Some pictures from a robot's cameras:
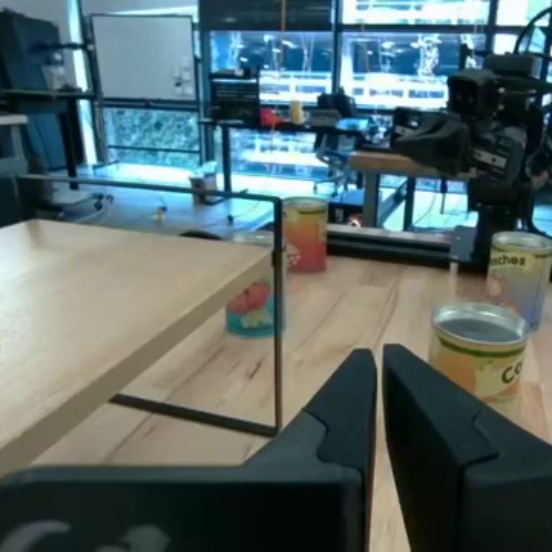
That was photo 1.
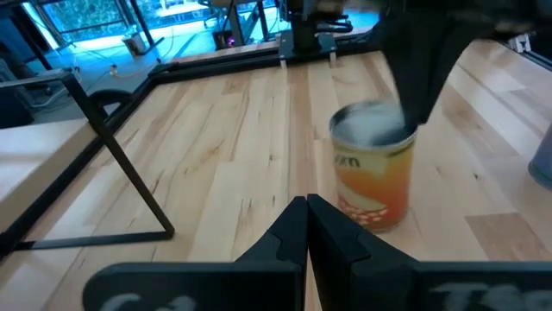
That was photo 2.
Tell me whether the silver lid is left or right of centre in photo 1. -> right
